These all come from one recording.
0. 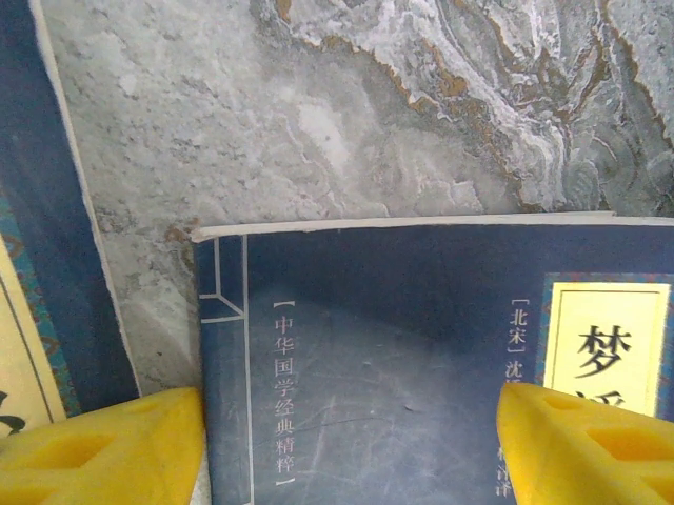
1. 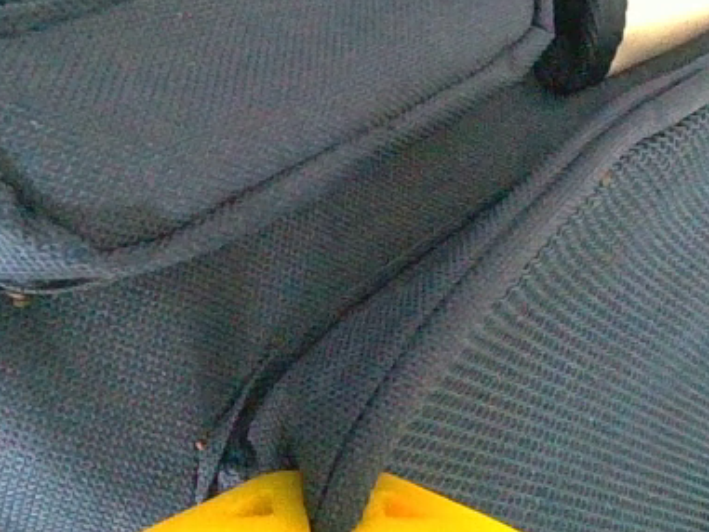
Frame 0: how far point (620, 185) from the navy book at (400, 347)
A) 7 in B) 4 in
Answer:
B
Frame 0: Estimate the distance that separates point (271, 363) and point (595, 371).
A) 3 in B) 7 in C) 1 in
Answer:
A
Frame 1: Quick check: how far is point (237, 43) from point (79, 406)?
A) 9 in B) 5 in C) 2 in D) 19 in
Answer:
C
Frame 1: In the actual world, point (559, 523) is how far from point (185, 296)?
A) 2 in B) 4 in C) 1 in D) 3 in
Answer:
D
